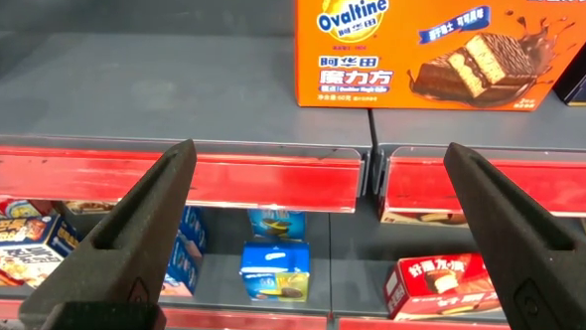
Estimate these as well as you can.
Operator: Let me check the distance from the orange box located at (419, 43) to the red price rail located at (271, 172).
Robot: ~0.131 m
Operator: Check which of the orange box located at (419, 43) and the point at (270, 14) is farther from the camera.
Robot: the point at (270, 14)
Operator: which is nearer, the red price rail located at (271, 172) or the point at (114, 290)
Robot: the point at (114, 290)
Operator: From where the camera is, is the point at (357, 287) the more distant one compared to the point at (272, 272)? Write 1 for yes and 0 for no.
Robot: 1
Operator: the camera and the point at (362, 165) more than 0.1 m apart? Write 1 for yes and 0 for no.
Robot: 1
Operator: Can you tell how far the point at (384, 285) is from the camera?
Robot: ~0.563 m
Operator: dist the point at (270, 14) to the point at (362, 165)?
Robot: ~0.203 m
Operator: What's the camera's distance to the point at (238, 243)?
Robot: ~0.627 m
